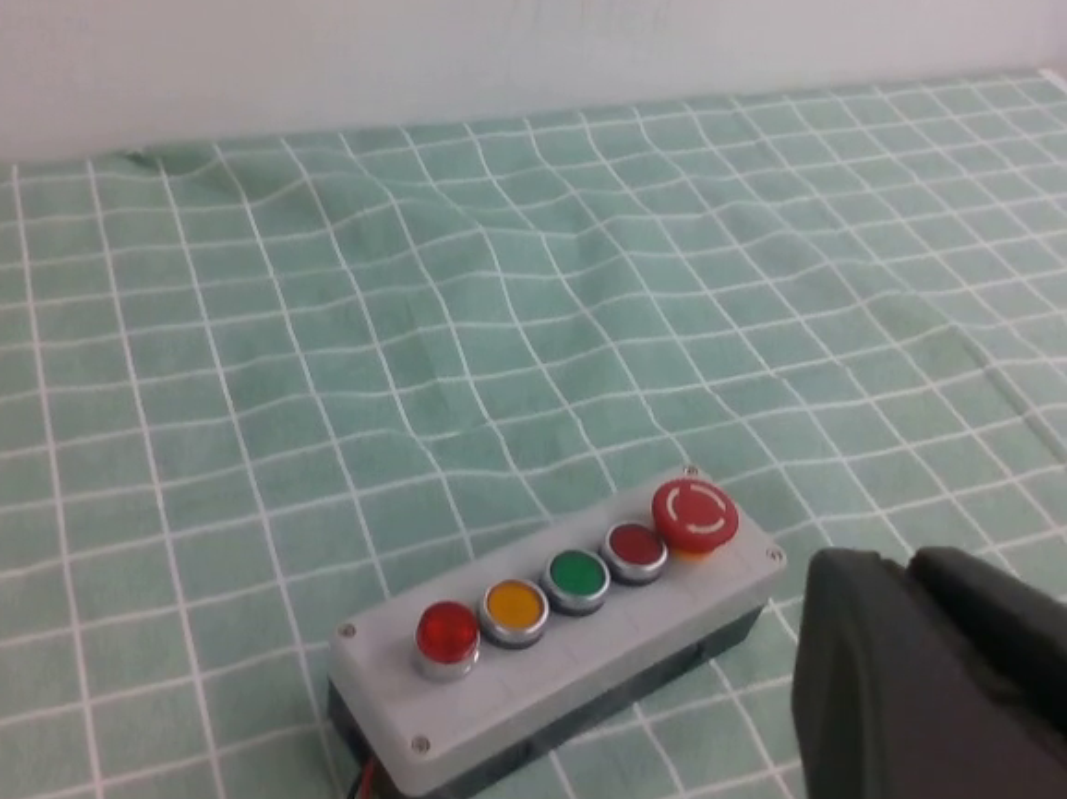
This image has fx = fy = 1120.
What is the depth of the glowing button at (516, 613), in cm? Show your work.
True size ≈ 2.7 cm
Edges: (480, 613), (547, 613)
Apparent size = 547 - 480 = 67 px
Distance from the camera = focal length × true size / apparent size = 1120 × 2.7 / 67 = 45.1 cm
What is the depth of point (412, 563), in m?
0.56
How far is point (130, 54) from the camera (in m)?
0.72
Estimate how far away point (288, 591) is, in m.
0.54
